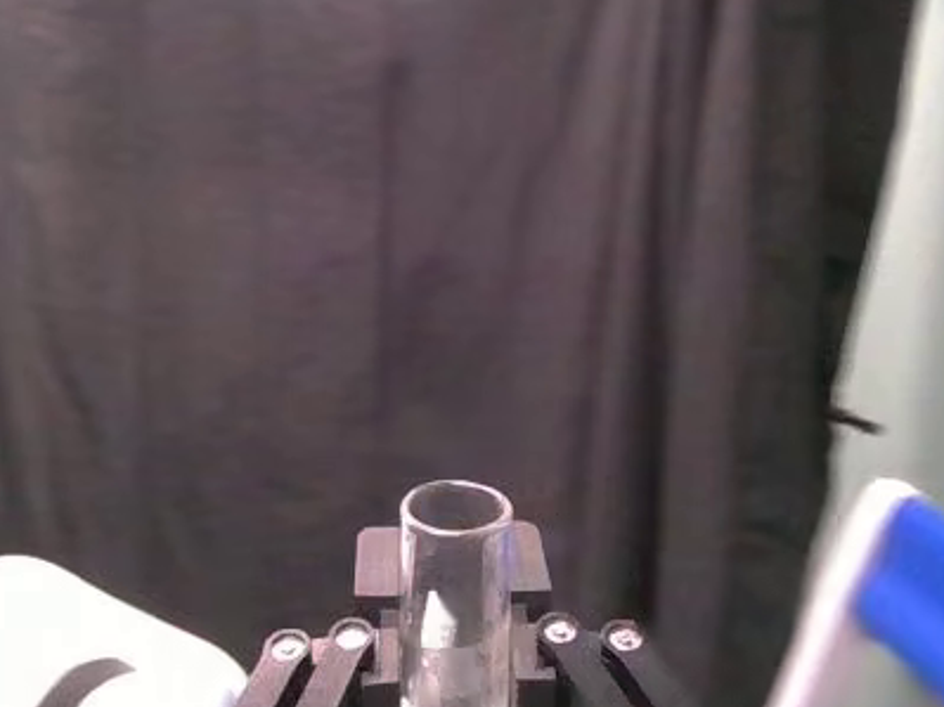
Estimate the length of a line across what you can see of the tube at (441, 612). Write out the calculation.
Physical size ≈ 1.7 cm
Edges: (401, 612), (509, 612)
Size in pixels = 509 − 401 = 108 px
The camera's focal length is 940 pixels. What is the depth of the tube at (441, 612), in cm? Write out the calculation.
Distance = focal length × physical size ÷ size in pixels = 940 × 1.7 ÷ 108 = 14.8 cm
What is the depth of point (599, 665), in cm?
14.2
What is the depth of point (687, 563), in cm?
86.9
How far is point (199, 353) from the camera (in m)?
1.314
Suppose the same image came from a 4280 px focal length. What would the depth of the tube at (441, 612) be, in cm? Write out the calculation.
Distance = focal length × physical size ÷ size in pixels = 4280 × 1.7 ÷ 108 = 67.4 cm
